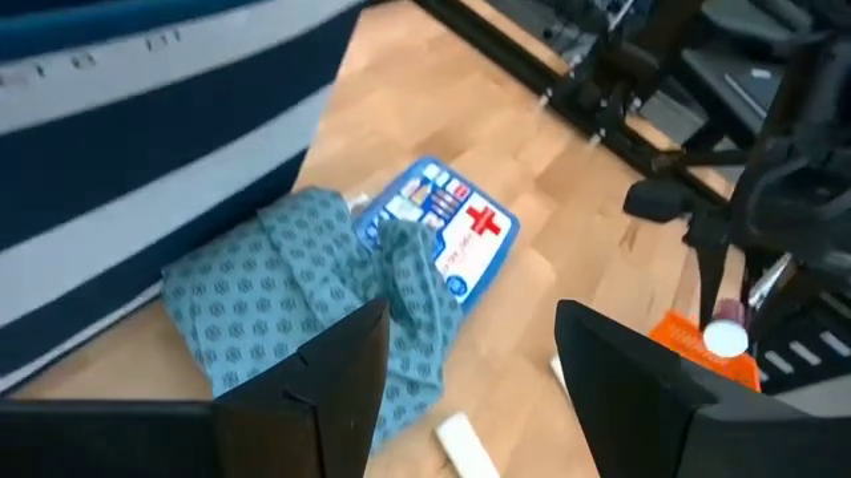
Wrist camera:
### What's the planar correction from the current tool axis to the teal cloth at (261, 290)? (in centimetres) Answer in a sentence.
Go 12.2cm left and 7.1cm down.

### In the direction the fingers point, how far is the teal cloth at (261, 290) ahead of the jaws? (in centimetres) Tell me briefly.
About 16.0cm.

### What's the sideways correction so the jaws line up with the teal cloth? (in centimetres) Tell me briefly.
Approximately 12.2cm left.

